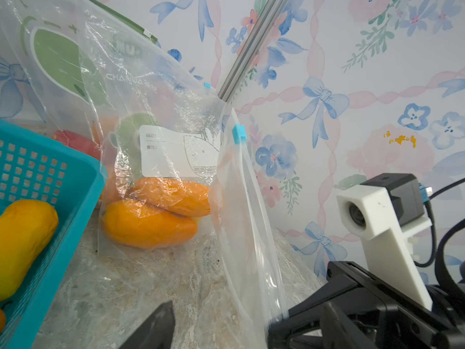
In the photo, the yellow mango located at (5, 251) is found to the left of the gripper.
The remaining forward travel before the fingers are even with the yellow mango located at (5, 251) is eleven centimetres.
